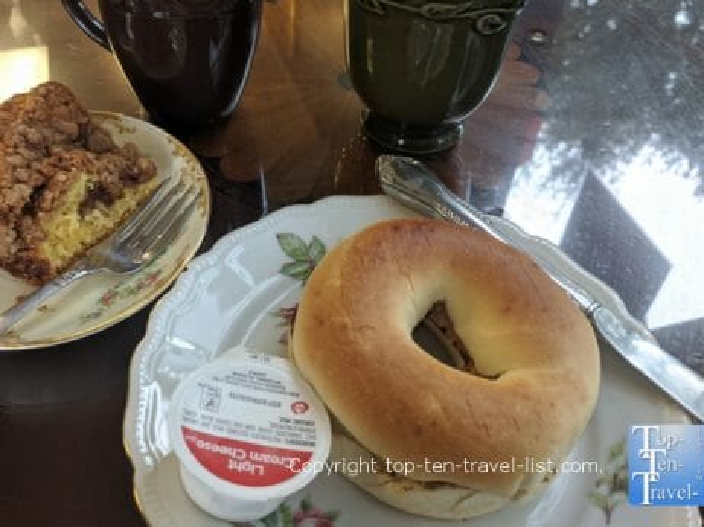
Does the bagel at (433, 396) fit in 30 centimetres of space side to side? yes
Does the plastic cream cheese container fit in 3.7 centimetres of space side to side? no
Tell me how far into the scene the silver fork at (102, 256) sits, measured from the camera. Tell me briefly. Estimated at 43.6 centimetres.
Which one is more distant from the lens: the bagel at (433, 396) or the coffee cake slice? Tell me briefly. That's the coffee cake slice.
the depth at the plastic cream cheese container? Tell me briefly. Close to 35.4 centimetres.
